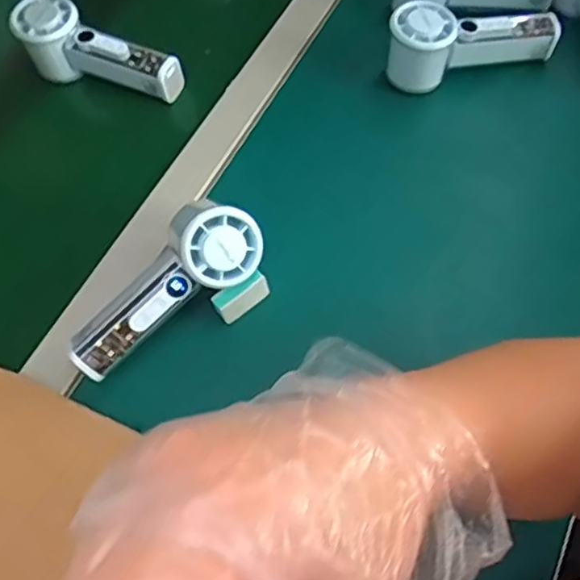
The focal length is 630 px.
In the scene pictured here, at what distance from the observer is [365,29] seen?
588mm

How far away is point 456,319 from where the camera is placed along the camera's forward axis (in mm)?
687

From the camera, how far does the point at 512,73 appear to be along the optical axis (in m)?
0.563

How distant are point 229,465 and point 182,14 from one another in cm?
67.0

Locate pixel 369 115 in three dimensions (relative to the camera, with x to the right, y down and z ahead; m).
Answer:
(0.075, -0.164, 0.585)

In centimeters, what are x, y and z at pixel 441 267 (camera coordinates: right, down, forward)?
(16.2, -2.4, 66.0)

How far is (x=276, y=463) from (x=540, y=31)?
0.498 meters

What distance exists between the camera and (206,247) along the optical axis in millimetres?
437

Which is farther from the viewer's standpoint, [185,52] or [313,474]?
[185,52]

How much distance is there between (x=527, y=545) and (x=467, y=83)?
396mm

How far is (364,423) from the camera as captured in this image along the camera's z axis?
19.3cm

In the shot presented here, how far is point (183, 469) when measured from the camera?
0.166m

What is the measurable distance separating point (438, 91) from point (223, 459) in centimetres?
48.1

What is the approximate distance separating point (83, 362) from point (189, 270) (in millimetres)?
93

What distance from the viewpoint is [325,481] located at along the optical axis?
170 millimetres

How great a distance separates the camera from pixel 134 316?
1.448 feet

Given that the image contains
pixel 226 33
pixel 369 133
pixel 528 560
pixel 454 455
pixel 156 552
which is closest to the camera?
pixel 156 552

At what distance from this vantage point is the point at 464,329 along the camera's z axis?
686mm

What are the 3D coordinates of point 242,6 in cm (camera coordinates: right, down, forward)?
(-5.3, -32.4, 71.9)

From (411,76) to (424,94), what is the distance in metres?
0.026

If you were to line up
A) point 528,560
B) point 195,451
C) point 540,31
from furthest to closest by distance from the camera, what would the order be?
1. point 540,31
2. point 528,560
3. point 195,451

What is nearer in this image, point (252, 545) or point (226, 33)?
point (252, 545)

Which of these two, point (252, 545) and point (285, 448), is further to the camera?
point (285, 448)
